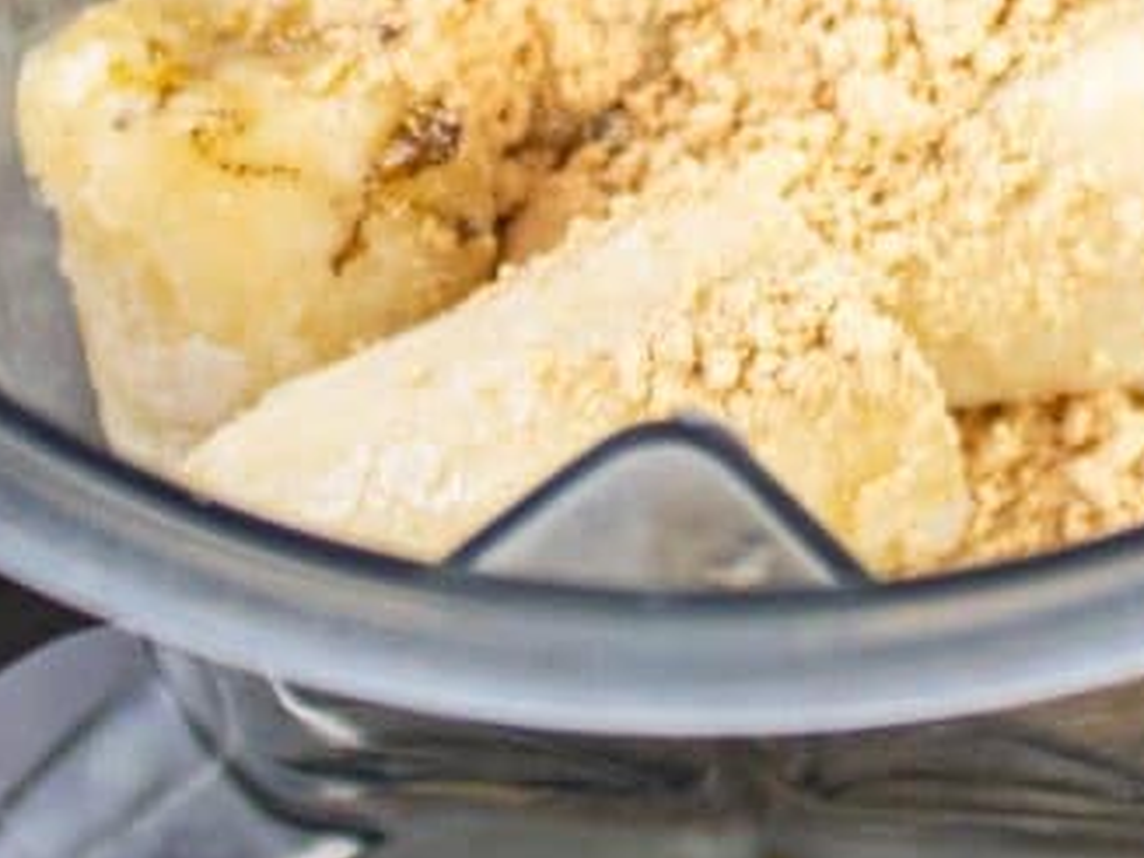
Q1. What's the depth of the frozen banana piece at (613, 372) in this frame?
A1. Maybe 50.7 cm.

Q2. Distance of the spot at pixel (57, 502) from the lens?
A2. Maybe 46.2 cm.

Q3. Distance from the spot at pixel (1121, 436) to the frozen banana piece at (613, 372)?
A3. My estimate is 5.8 cm.

Q4. Depth reading at the spot at pixel (1121, 436)?
A4. Somewhere near 53.9 cm.

Q5. Pick the nearer of the spot at pixel (117, 835) and the spot at pixel (883, 474).
A5. The closer one is the spot at pixel (883, 474).

